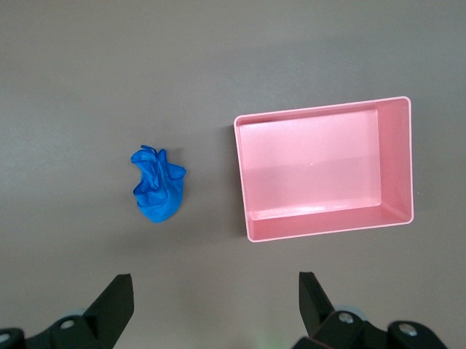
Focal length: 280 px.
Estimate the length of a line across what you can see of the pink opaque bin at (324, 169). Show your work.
Physical size ≈ 33.4 cm
Edges: (241, 179), (410, 159)
Apparent size = √((410 − 241)² + (179 − 159)²) = 170 px
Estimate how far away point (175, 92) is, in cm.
59.4
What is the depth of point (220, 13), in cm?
56.8
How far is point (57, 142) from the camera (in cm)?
60.9
